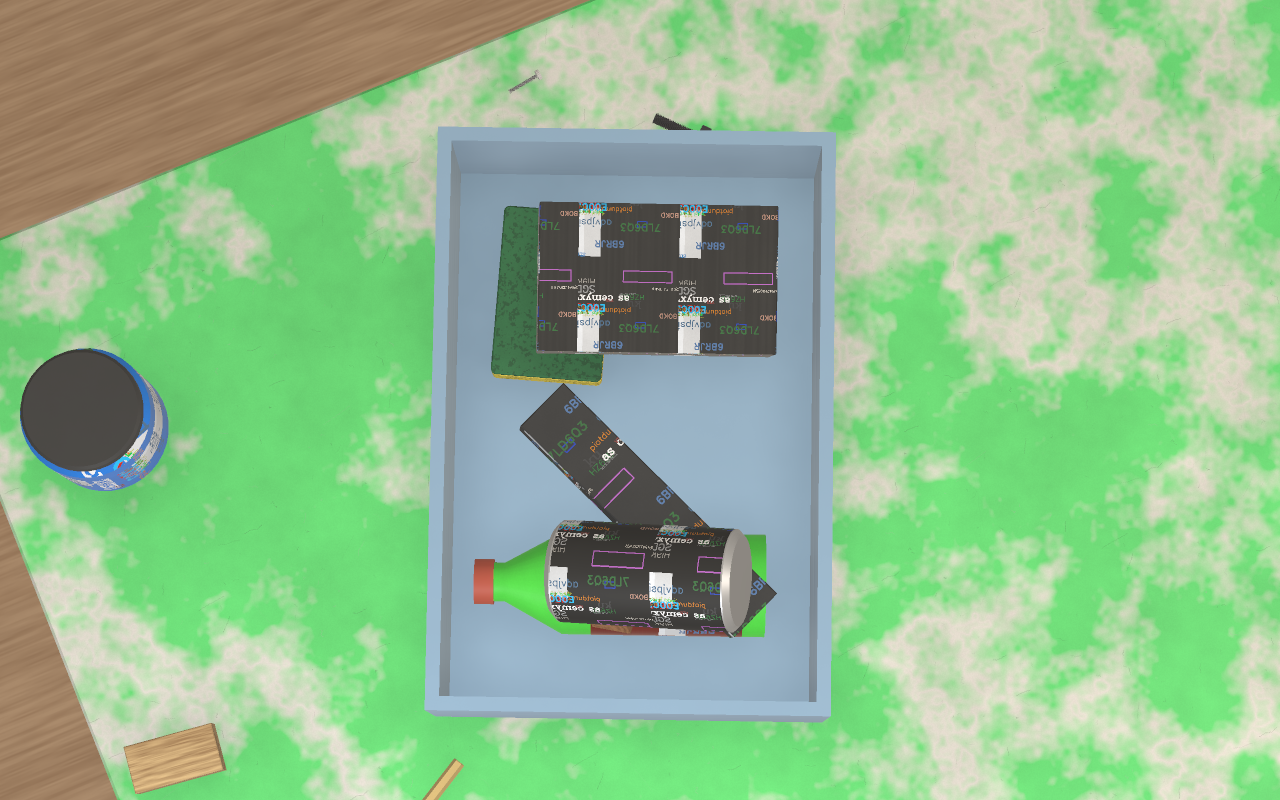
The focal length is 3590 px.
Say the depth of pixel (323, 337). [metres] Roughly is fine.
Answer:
Approximately 2.4 metres.
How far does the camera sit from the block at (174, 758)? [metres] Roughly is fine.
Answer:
Approximately 2.4 metres.
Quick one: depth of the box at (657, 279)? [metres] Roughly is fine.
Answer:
Approximately 2.4 metres.
